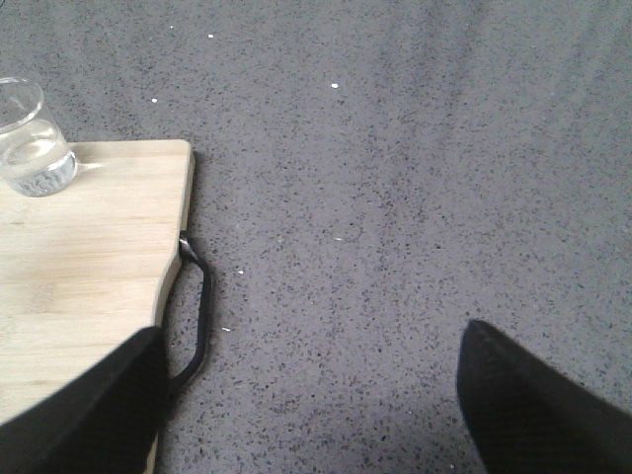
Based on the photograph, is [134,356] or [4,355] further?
[4,355]

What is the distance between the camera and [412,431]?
0.838ft

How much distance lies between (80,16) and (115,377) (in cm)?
50.5

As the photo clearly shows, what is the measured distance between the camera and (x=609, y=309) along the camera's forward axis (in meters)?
0.299

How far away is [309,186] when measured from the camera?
356 millimetres

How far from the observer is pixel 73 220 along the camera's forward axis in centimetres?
31.2

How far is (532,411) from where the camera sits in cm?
8.2

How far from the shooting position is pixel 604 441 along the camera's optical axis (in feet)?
0.221

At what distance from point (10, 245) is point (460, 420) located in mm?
283

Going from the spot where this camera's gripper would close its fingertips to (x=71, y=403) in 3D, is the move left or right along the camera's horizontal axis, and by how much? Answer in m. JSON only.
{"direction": "left", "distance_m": 0.041}

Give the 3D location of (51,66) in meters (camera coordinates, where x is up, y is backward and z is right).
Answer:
(0.143, -0.437, -0.240)

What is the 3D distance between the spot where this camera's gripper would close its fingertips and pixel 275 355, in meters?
0.169

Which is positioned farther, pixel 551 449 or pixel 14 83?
pixel 14 83

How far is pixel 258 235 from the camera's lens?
329 mm

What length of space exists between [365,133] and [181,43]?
0.207 metres

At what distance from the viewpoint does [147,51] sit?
453 mm

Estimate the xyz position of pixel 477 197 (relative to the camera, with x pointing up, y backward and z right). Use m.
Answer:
(0.021, -0.351, 0.114)

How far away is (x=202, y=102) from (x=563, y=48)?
1.116 ft

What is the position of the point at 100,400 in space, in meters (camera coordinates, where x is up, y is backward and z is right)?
(-0.029, -0.081, -0.036)

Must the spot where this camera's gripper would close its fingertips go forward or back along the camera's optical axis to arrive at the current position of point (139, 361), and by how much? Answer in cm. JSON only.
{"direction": "back", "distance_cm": 2.1}

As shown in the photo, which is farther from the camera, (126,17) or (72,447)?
(126,17)

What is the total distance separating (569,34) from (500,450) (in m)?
0.495

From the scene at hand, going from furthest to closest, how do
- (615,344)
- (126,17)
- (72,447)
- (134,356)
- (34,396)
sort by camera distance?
(126,17)
(615,344)
(34,396)
(134,356)
(72,447)

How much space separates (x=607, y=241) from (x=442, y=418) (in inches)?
6.80

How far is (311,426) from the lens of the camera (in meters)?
0.256

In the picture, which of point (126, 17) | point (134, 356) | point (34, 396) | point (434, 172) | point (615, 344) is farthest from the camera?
point (126, 17)

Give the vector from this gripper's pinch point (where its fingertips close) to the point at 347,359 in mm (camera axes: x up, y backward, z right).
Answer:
(-45, -160, 15)
